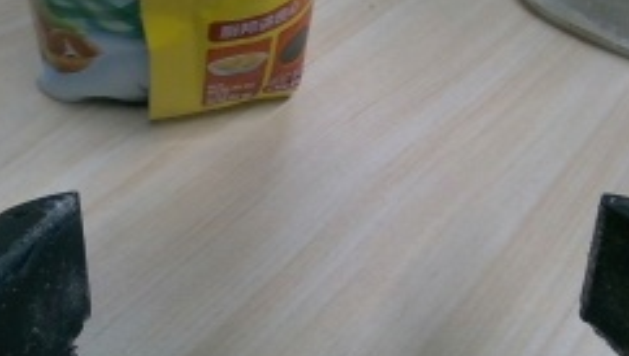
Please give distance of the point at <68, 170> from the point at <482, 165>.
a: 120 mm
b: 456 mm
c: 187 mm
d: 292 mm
a
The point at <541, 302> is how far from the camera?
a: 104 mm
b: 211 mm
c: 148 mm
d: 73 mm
c
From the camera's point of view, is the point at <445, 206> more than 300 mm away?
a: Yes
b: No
b
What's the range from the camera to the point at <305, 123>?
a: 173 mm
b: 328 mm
a
